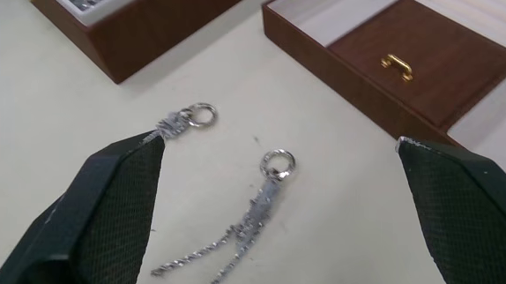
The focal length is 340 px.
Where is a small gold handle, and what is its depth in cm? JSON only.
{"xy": [390, 60], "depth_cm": 20.2}
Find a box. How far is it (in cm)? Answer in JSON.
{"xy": [412, 27], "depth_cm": 22.3}
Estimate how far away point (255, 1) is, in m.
0.30
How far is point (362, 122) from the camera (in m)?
0.22
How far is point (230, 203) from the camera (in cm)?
19.3
